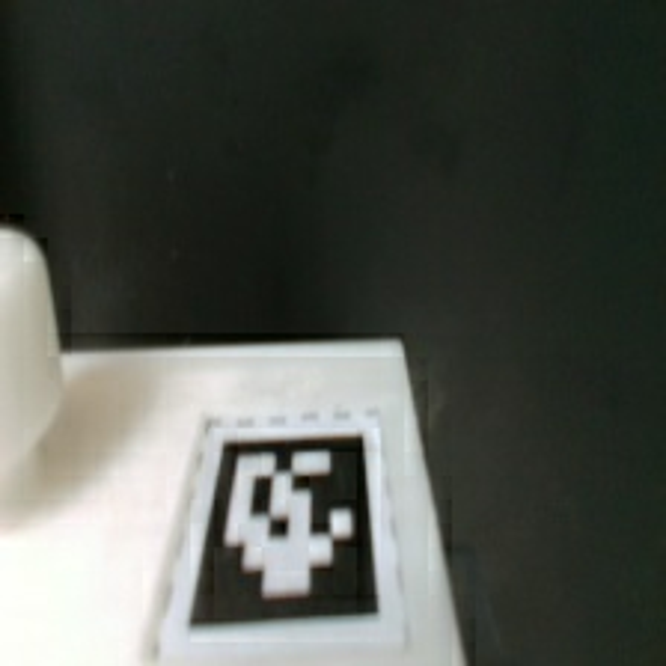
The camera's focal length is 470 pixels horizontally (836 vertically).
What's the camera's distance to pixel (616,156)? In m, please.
about 0.129 m
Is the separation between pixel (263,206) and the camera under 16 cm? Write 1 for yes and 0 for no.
1
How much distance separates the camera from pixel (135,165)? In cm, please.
about 12.5 cm
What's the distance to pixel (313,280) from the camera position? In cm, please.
about 13.4 cm
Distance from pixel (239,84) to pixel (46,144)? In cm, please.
about 5.2 cm
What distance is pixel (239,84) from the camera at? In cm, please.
about 12.2 cm
